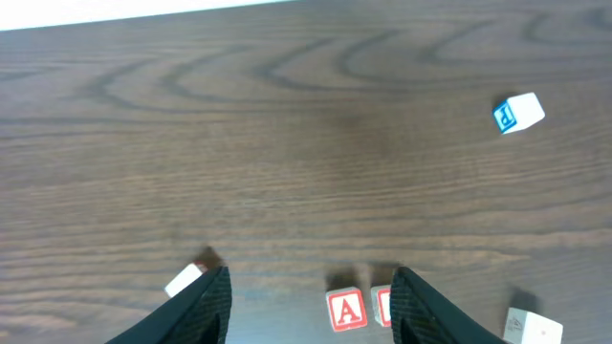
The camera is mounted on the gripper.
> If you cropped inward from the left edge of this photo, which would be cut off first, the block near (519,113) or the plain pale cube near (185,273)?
The plain pale cube.
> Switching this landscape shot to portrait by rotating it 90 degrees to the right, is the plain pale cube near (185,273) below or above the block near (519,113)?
Above.
